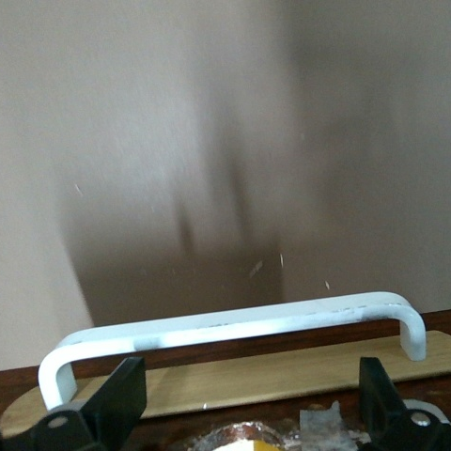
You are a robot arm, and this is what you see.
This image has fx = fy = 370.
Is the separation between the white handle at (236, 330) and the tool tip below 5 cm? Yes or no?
Yes
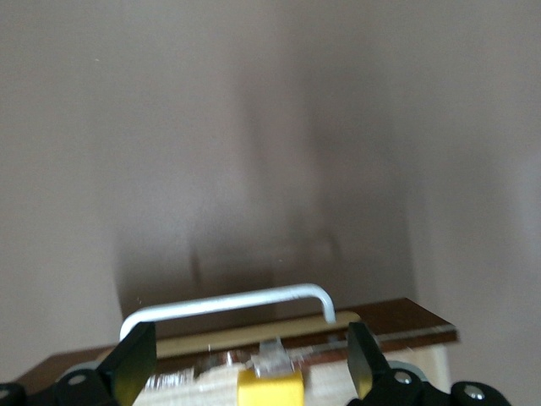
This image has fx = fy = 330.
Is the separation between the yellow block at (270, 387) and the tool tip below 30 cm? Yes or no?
Yes
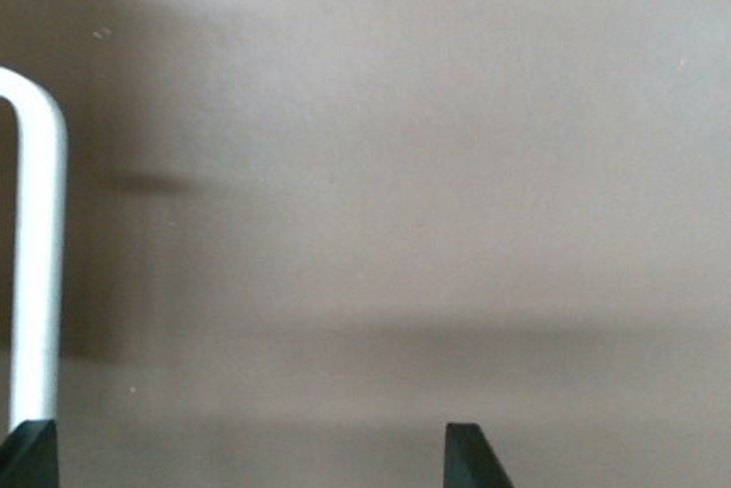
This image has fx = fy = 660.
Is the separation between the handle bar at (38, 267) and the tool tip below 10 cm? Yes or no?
Yes
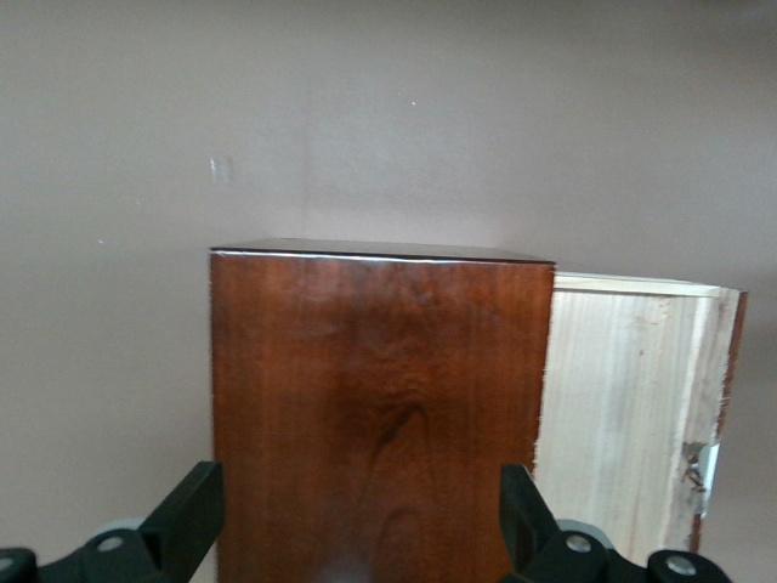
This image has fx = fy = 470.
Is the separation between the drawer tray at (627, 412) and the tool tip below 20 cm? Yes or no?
No
